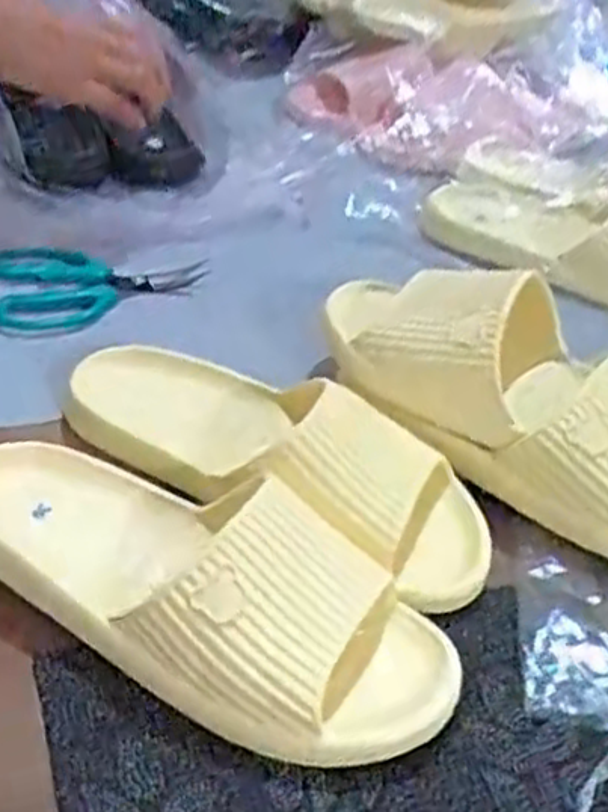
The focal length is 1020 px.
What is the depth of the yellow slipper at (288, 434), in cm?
54.3
